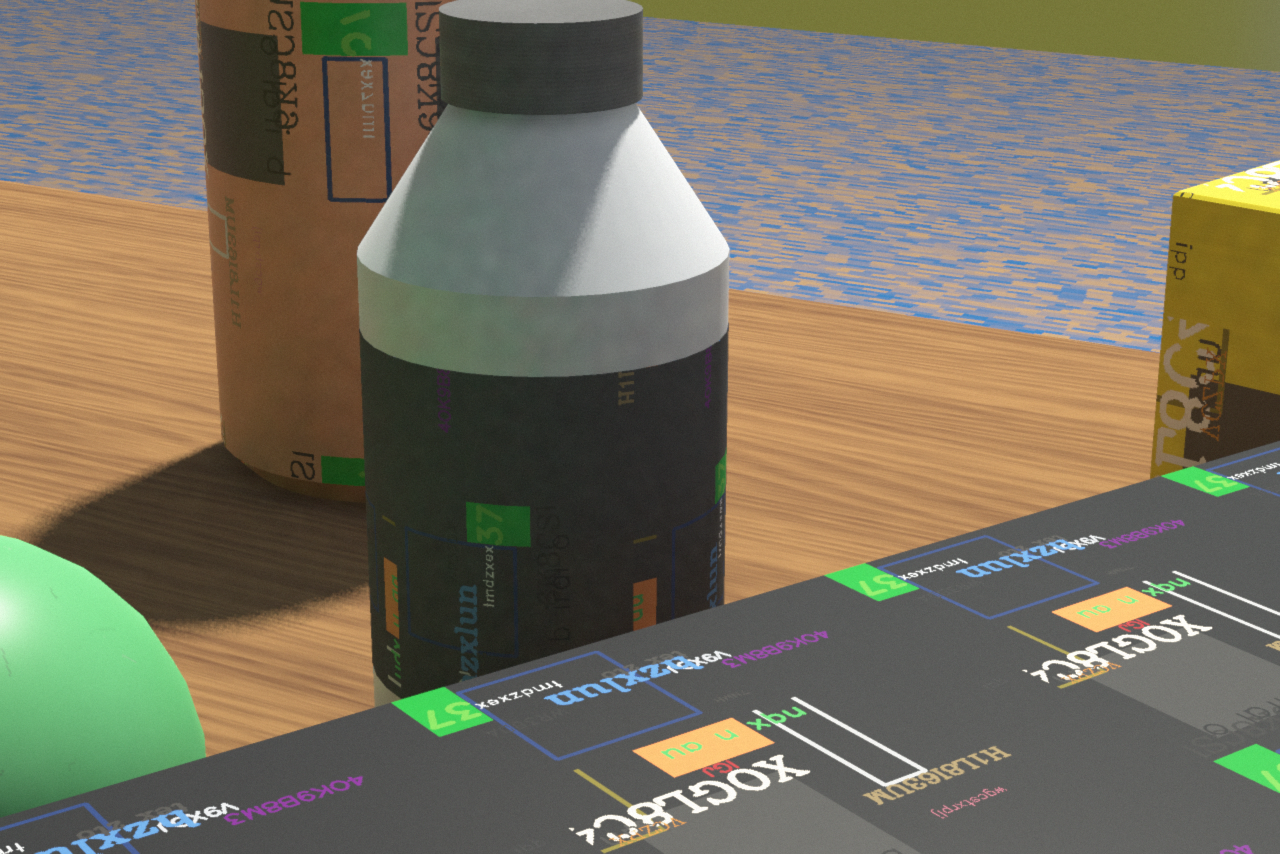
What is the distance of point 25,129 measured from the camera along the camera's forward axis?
418.3 centimetres

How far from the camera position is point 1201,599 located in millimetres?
277

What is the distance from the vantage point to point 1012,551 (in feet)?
0.958

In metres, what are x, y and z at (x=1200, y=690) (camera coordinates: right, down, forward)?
(0.064, 0.030, 0.252)

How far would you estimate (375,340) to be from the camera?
1.078 ft

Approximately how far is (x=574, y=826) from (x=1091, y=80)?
466.5 cm

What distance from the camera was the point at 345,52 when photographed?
430 mm

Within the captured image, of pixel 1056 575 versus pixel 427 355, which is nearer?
pixel 1056 575

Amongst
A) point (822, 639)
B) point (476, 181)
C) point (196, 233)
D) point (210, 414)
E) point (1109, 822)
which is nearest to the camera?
point (1109, 822)

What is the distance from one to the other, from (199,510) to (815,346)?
18.2cm

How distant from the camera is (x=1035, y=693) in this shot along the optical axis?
9.90 inches

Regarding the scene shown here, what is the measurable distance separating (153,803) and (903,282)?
2965mm

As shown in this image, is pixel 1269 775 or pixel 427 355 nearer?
pixel 1269 775

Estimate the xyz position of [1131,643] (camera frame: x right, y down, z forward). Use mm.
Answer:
(58, 26, 264)

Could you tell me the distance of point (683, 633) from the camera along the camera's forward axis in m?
0.267

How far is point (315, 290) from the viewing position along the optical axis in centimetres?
44.7

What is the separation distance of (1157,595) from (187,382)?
32.1 centimetres
